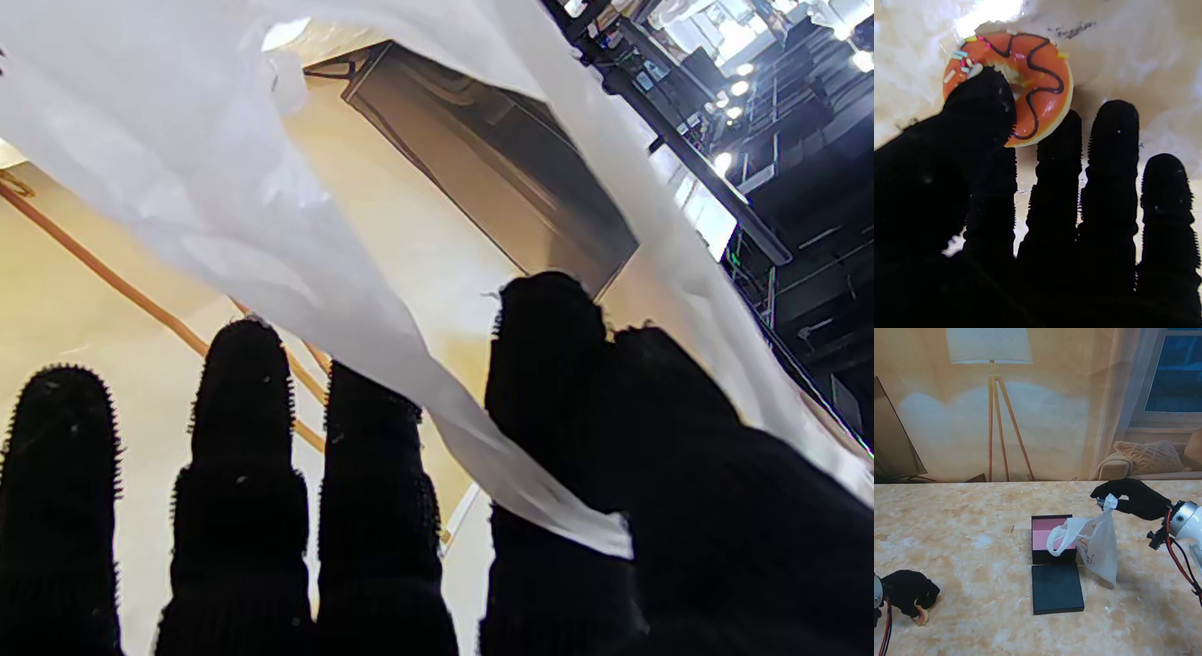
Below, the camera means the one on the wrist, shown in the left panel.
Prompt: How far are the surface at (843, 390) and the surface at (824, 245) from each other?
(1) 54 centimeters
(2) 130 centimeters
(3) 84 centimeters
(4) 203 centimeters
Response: (3)

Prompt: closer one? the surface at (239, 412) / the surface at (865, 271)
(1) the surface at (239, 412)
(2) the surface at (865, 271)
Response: (1)

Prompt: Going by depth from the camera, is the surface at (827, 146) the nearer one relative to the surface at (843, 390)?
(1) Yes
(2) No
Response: (2)

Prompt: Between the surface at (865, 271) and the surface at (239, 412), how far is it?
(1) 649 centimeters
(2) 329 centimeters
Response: (2)

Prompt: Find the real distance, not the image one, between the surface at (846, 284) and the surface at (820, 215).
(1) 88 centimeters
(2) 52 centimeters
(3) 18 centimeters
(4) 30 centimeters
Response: (2)

